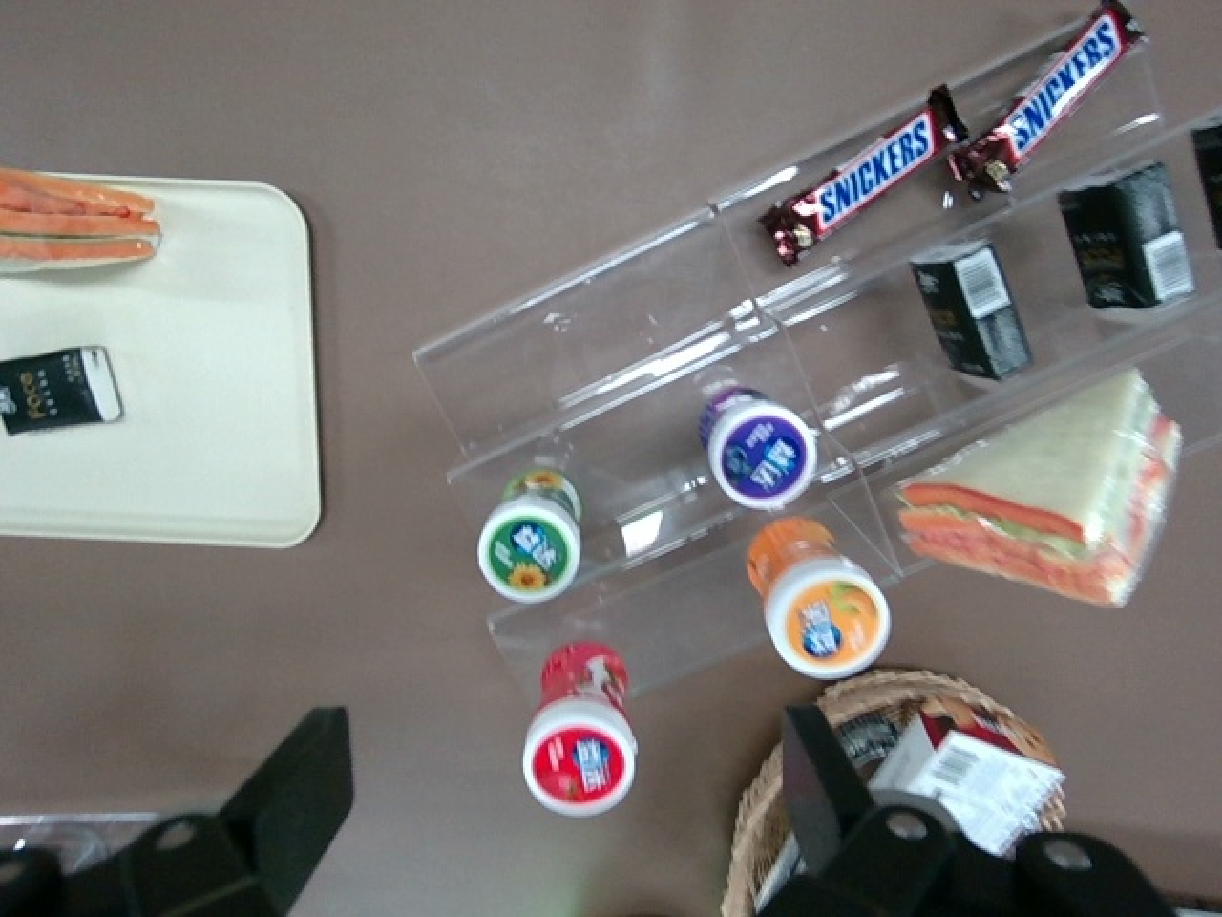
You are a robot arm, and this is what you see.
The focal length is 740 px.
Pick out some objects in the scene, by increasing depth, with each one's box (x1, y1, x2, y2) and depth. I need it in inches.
wrapped sandwich: [897, 369, 1182, 606]; 12.5 in
white plastic bottle: [523, 642, 638, 818]; 13.9 in
white plastic bottle: [699, 376, 817, 510]; 15.1 in
small black box: [1058, 162, 1195, 308]; 15.3 in
small black box: [911, 241, 1031, 380]; 15.5 in
white plastic bottle: [477, 468, 582, 604]; 15.5 in
wrapped sandwich: [0, 168, 160, 273]; 17.7 in
Snickers candy bar: [949, 0, 1146, 199]; 18.6 in
Snickers candy bar: [760, 86, 968, 266]; 18.8 in
white box: [869, 716, 1064, 856]; 19.0 in
small black box: [0, 346, 122, 436]; 20.3 in
white tray: [0, 176, 321, 548]; 21.1 in
clear plastic tray: [416, 50, 1222, 695]; 21.4 in
wicker basket: [722, 669, 1065, 917]; 22.7 in

